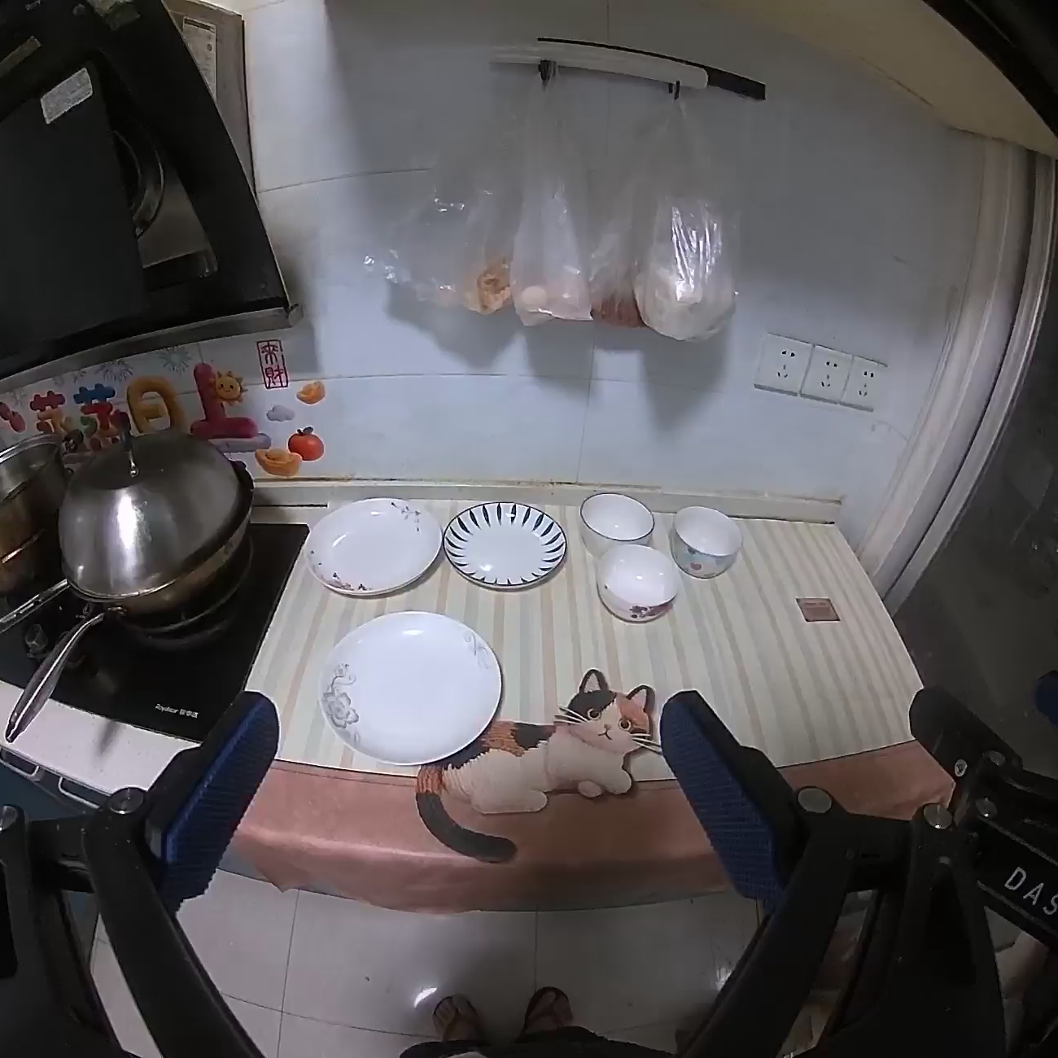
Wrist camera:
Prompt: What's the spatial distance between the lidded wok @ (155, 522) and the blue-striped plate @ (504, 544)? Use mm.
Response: ~496 mm

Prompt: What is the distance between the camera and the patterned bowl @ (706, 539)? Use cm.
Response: 71.0 cm or so.

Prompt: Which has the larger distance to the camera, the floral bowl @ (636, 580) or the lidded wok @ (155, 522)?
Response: The floral bowl, it's more distant.

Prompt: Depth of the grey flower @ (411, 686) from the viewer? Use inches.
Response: That's 22.6 in.

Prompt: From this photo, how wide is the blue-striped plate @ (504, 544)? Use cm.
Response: My estimate is 18.5 cm.

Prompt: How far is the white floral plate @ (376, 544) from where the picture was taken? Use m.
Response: I'd say 0.770 m.

